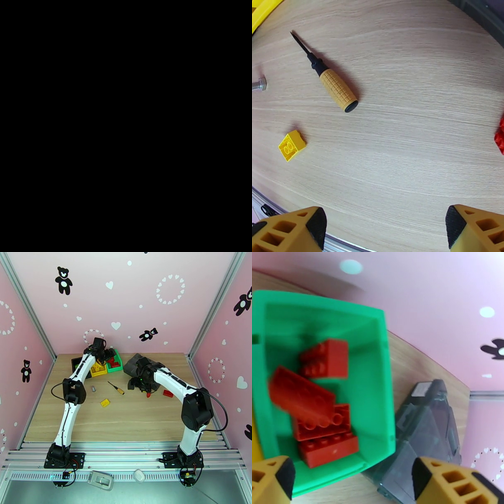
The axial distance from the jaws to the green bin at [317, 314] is 8.0 centimeters.
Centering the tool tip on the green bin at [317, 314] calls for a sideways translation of 2.9 centimeters left.
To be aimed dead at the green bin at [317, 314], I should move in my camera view up.
